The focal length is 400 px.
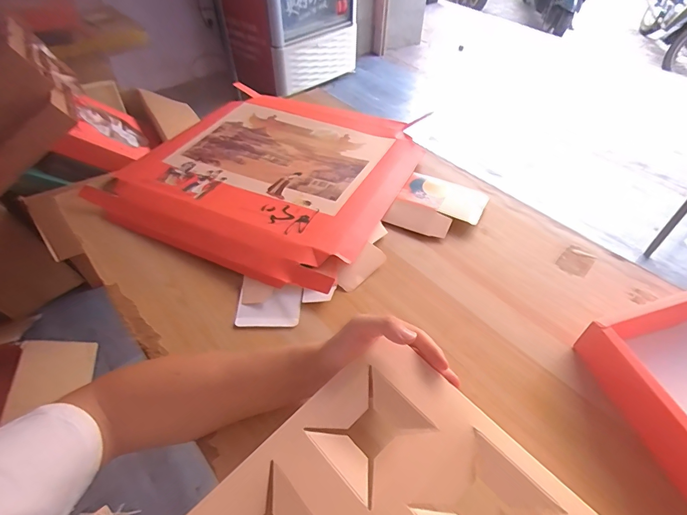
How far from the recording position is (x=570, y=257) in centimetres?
59.1

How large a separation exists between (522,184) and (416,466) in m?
1.840

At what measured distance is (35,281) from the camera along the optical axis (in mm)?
1310

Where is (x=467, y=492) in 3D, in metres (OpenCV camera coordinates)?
(0.102, 0.193, 0.327)

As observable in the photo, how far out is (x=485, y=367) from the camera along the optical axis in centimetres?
48.3

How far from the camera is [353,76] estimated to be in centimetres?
244.8

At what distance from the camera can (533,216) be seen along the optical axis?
0.646 meters

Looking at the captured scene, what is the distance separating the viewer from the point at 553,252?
0.599m

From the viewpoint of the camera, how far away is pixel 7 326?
4.176ft

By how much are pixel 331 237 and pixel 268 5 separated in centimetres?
192.8

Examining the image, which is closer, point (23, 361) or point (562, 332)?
point (562, 332)

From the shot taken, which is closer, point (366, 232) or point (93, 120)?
point (366, 232)

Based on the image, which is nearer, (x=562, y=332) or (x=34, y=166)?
(x=562, y=332)

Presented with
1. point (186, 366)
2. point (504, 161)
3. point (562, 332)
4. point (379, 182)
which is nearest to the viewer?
point (186, 366)

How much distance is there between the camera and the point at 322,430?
367 mm

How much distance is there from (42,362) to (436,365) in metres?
1.274

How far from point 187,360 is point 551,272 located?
1.645 ft

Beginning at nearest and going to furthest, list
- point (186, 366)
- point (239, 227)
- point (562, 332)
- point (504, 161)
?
point (186, 366) → point (562, 332) → point (239, 227) → point (504, 161)

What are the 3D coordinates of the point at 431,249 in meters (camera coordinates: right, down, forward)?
(0.133, -0.012, 0.604)

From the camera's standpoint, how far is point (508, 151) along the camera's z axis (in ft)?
6.488

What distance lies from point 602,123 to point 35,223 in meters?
2.764

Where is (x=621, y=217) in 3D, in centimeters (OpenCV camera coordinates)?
(119.5, -17.4, 170.9)

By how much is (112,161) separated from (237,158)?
667 mm
